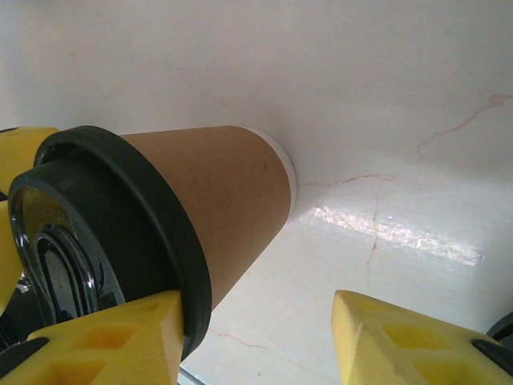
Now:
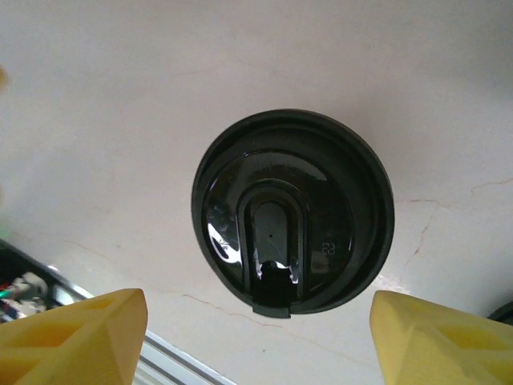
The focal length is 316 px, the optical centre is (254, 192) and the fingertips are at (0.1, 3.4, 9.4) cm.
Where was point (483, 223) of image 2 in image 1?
[449, 193]
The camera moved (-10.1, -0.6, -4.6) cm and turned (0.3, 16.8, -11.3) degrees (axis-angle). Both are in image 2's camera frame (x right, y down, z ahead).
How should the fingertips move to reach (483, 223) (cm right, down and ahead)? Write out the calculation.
Same point in image 1: (449, 193)
Lens distortion: small
With the camera's turn undone = (449, 193) rotated by (-0.3, -16.8, 11.3) degrees = (335, 220)
Shift in x = 335 - 483 = -148 px
Pixels from centre = 335 - 254 = 81 px
Depth = (focal length · move right - pixels from centre · move ahead) / shift = (316 · (-10.1) - 81 · (-4.6)) / (-148) = (-3191.6 - (-372.6)) / (-148) = -2819 / (-148) = 19.0 cm
Right of the camera ≈ 13.9 cm
Down from the camera ≈ 1.9 cm
From the fingertips = (right, down, depth) - fingertips = (13.9, 1.9, 19.0) - (0.1, 3.4, 9.4) = (13.8, -1.5, 9.6) cm
If I closed now, would that point be between the fingertips? no
